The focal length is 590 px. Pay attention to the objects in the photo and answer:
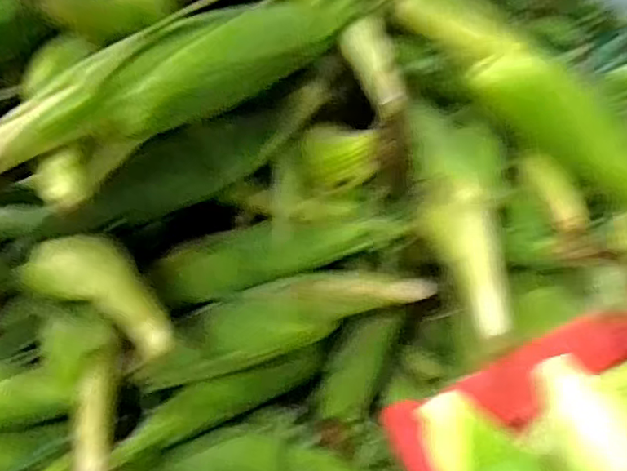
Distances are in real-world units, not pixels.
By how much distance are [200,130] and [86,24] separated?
0.377ft

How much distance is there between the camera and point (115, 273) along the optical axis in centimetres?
48.8

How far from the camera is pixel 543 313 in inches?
23.63

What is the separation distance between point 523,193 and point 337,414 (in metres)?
0.28

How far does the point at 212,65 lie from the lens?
0.43 m

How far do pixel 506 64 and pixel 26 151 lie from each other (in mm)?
429

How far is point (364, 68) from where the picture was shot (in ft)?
1.65

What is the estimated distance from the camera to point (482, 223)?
1.589 ft

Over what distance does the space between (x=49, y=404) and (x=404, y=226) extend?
419 millimetres

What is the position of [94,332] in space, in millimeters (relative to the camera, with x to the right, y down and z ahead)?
(-212, 94, 562)

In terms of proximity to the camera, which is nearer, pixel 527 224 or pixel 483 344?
pixel 483 344

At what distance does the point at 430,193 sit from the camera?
50.9 cm

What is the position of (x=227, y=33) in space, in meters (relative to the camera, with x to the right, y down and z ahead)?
(-0.065, -0.153, 0.447)

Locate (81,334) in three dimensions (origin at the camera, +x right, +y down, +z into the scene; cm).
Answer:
(-22.0, 9.4, 55.2)

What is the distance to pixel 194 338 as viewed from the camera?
562 millimetres

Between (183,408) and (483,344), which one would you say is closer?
(483,344)

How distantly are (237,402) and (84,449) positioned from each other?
14.7 centimetres

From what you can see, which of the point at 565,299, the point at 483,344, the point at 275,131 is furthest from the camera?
the point at 565,299

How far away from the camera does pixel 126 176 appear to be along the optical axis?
18.16 inches

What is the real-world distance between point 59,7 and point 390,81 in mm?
261

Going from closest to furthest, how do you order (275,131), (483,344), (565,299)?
(483,344) → (275,131) → (565,299)

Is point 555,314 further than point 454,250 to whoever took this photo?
Yes

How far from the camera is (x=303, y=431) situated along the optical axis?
1.900ft
